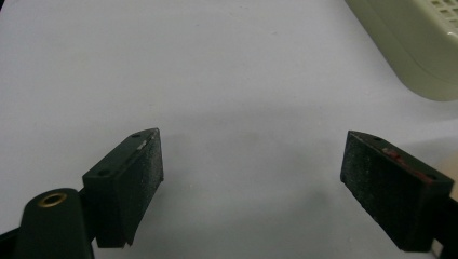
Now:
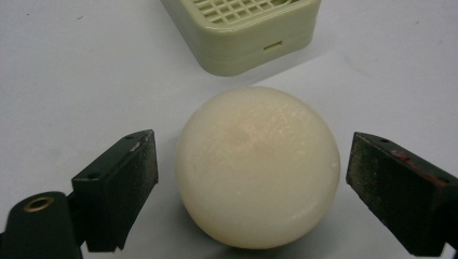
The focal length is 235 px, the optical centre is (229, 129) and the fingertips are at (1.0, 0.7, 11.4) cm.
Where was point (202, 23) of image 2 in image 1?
[445, 27]
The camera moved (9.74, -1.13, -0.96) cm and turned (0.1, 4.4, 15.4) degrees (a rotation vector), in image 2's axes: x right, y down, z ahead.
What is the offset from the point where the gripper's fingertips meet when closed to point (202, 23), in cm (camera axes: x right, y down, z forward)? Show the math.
Match in image 1: (445, 27)
Lens distortion: small
With the camera's turn undone = (445, 27) rotated by (-0.1, -4.4, -15.4) degrees = (382, -15)
Parallax in x = 382 - 202 = 180 px
Pixels from centre = 382 - 229 = 153 px
Depth = (focal length × move right - pixels from centre × move ahead) / parallax = (235 × 9.74 - 153 × (-0.96)) / 180 = (2288.9 - (-146.88)) / 180 = 2435.78 / 180 = 13.5 cm
Right of the camera = (x - centre x) × depth / focal length = (202 - 229) × 13.5 / 235 = -1.6 cm
Down from the camera = (y - centre y) × depth / focal length = (23 - 129) × 13.5 / 235 = -6.1 cm
From the fingertips = (right, down, depth) - fingertips = (-1.6, -6.1, 13.5) - (1.0, 0.7, 11.4) = (-2.6, -6.8, 2.1) cm
Is that point where the fingertips would close? no
